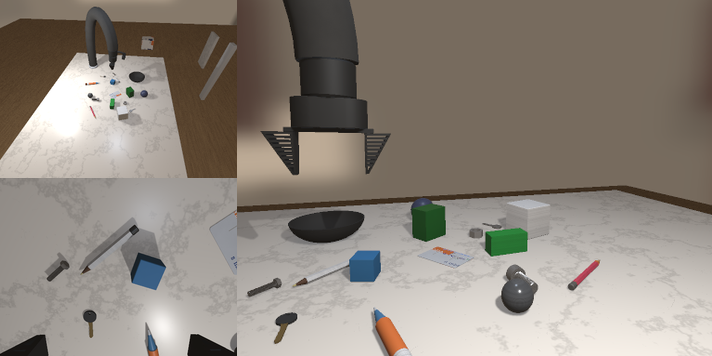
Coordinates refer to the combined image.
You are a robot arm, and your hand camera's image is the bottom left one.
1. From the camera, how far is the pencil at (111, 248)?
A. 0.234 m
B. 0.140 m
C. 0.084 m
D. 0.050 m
A. 0.234 m
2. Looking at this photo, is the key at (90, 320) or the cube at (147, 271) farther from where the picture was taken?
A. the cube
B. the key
B. the key
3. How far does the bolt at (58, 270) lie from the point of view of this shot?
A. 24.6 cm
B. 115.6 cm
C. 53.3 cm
A. 24.6 cm
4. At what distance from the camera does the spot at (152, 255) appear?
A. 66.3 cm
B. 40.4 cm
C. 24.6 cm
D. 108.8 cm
C. 24.6 cm
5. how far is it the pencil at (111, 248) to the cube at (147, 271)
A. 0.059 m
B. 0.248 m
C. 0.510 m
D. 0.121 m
A. 0.059 m
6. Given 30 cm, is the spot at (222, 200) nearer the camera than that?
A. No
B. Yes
B. Yes
